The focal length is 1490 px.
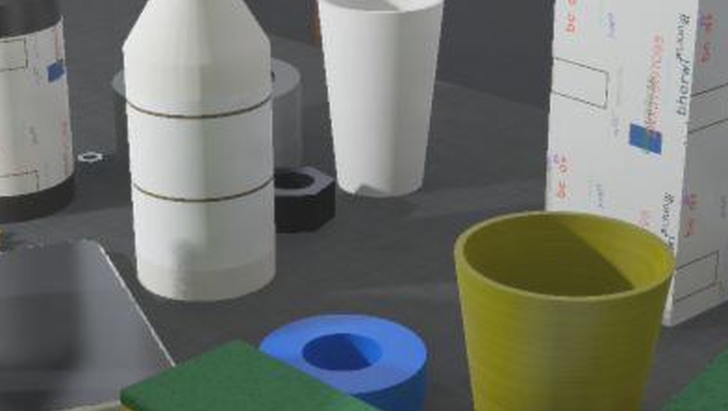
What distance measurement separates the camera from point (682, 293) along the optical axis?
64.2 cm

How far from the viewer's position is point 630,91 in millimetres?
627

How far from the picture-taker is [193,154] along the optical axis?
642 millimetres

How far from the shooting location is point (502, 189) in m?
0.795

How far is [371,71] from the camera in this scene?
752mm

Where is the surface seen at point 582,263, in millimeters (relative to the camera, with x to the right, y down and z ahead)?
(82, 22, 557)

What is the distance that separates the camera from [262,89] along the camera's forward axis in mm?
650

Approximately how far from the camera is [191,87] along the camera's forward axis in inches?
24.83

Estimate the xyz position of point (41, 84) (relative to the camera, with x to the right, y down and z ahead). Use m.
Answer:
(-0.160, -0.060, 0.736)

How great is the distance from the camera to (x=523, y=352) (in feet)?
1.647
